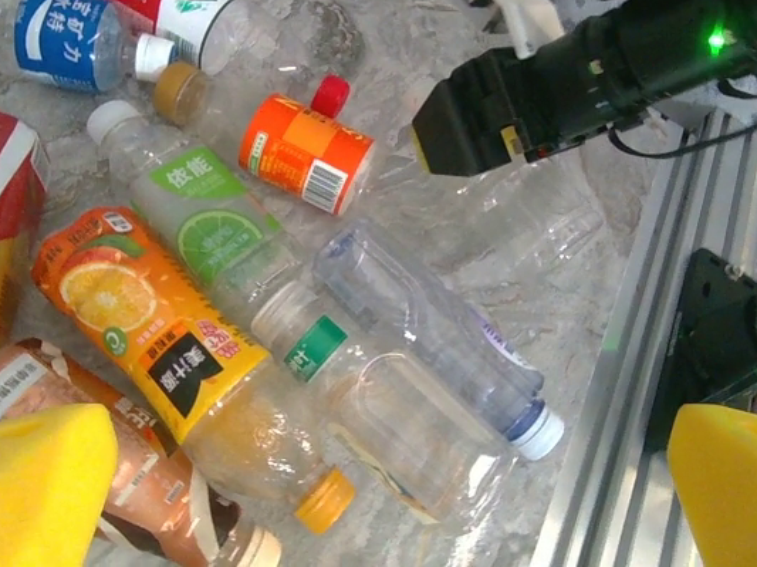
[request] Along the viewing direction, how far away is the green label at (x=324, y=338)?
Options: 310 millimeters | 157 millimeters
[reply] 310 millimeters
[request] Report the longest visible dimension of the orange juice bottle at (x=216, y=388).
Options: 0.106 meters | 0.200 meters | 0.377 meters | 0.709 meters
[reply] 0.200 meters
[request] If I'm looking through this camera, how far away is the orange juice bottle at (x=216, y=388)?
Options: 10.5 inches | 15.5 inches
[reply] 10.5 inches
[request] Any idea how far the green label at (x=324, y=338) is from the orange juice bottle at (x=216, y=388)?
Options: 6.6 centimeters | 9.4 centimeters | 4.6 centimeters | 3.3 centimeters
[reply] 6.6 centimeters
